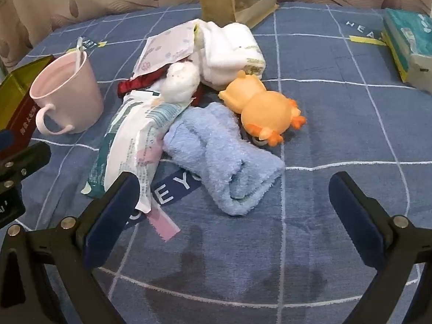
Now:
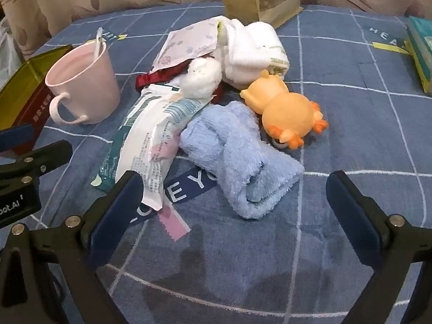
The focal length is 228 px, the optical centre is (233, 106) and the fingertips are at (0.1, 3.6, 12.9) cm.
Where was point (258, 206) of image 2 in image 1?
[242, 203]
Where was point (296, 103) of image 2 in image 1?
[274, 101]
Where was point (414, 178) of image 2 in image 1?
[396, 166]
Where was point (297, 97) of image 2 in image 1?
[275, 95]
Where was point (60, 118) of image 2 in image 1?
[46, 129]
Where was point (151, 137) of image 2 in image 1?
[136, 142]
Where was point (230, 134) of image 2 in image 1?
[210, 135]
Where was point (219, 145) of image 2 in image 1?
[201, 146]
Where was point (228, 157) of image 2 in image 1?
[210, 157]
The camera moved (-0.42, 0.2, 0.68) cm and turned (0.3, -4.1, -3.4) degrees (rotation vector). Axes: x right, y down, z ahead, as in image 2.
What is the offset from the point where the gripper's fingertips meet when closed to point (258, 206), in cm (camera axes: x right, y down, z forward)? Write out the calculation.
Match in image 1: (242, 203)
Lens distortion: small
Corrected for the turn = (242, 203) rotated by (-0.3, 4.1, 3.4) degrees = (253, 206)
Parallax in x = 253 - 258 = -5 px, too small to triangulate
Depth by eye ≈ 16.5 cm
Right of the camera ≈ 1.9 cm
Down from the camera ≈ 7.8 cm
From the fingertips = (right, down, depth) - fingertips = (1.9, 7.8, 16.5) - (0.1, 3.6, 12.9) = (1.8, 4.2, 3.6) cm
Between the fingers? no
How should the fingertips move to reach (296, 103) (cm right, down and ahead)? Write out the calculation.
Match in image 1: (274, 101)
Lens distortion: small
Corrected for the turn = (274, 101) rotated by (-0.3, 4.1, 3.4) degrees = (291, 105)
Parallax in x = 291 - 296 = -5 px, too small to triangulate
Depth by eye ≈ 20.0 cm
Right of the camera ≈ 5.7 cm
Down from the camera ≈ -0.3 cm
From the fingertips = (right, down, depth) - fingertips = (5.7, -0.3, 20.0) - (0.1, 3.6, 12.9) = (5.6, -3.9, 7.1) cm
Between the fingers? no
